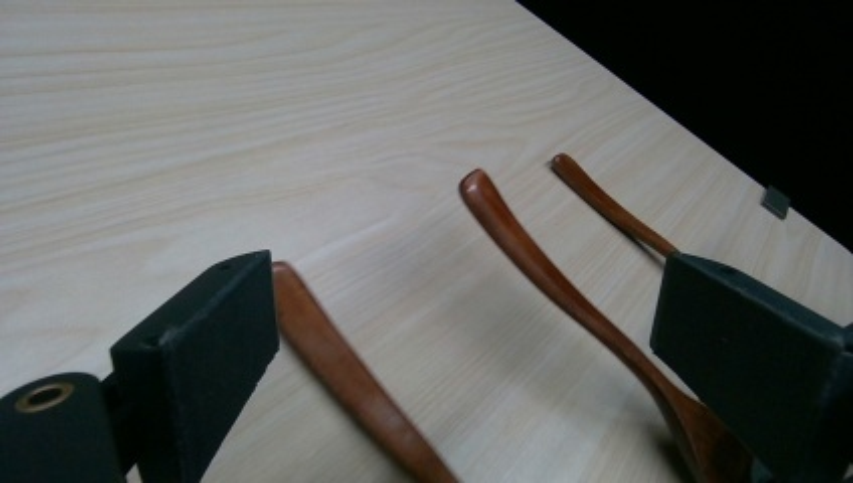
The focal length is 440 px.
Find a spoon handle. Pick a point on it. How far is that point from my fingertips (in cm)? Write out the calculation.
Where the fingertips would meet: pixel (463, 270), depth ≈ 11.4 cm
Spoon handle: pixel (314, 339), depth ≈ 14.0 cm
Ahead = object depth − fingertip depth = 14.0 − 11.4 = 2.6 cm
Right of the fingertips ≈ -4.6 cm
Down from the fingertips ≈ 2.4 cm
Distance = √(ahead² + right² + down²) = √(2.6² + (-4.6)² + 2.4²) = 5.8 cm
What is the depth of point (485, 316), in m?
0.178
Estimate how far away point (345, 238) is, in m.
0.178
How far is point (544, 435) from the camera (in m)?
0.154
